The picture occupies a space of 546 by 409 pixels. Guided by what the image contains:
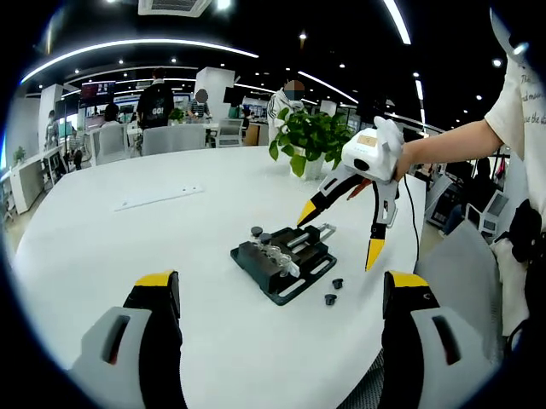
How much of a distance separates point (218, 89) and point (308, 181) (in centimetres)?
526.8

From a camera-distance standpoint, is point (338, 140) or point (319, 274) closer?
point (319, 274)

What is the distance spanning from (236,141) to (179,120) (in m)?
1.22

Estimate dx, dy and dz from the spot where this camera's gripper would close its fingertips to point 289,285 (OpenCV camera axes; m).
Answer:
(0.014, 0.083, 0.139)

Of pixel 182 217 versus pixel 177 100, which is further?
pixel 177 100

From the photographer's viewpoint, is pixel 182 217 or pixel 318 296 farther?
pixel 182 217

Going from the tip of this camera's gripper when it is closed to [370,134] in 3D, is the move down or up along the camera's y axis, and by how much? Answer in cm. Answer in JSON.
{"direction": "up", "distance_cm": 13.7}

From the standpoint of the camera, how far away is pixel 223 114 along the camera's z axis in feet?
15.68

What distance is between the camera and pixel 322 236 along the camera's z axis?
1.278 feet

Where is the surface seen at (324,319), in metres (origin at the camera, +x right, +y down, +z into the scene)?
(0.064, 0.175, 0.200)

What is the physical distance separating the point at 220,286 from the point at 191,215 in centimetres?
22.3

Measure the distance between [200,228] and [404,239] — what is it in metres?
0.53

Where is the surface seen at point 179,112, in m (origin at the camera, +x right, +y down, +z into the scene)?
(-1.838, -1.532, 2.723)

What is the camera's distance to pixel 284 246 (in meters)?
0.28

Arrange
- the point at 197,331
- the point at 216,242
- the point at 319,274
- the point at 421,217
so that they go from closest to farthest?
the point at 197,331
the point at 319,274
the point at 216,242
the point at 421,217

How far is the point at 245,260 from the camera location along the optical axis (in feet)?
0.86

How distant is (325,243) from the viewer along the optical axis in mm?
369

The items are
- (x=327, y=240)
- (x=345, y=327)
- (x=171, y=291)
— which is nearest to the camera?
(x=171, y=291)

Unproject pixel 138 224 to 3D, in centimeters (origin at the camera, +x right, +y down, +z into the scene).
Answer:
(-32.3, 6.8, 31.9)

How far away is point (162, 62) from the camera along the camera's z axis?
336.4cm

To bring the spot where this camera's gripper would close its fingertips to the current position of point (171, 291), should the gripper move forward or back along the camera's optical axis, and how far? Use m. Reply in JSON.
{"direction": "back", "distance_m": 0.043}

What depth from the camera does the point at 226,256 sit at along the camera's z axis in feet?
0.98

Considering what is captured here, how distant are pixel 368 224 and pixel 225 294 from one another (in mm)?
415

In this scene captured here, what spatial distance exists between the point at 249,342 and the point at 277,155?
0.66 meters

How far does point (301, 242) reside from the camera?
1.025 feet

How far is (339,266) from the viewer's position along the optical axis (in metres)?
0.31

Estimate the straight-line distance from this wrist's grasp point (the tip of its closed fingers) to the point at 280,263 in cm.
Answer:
13.0
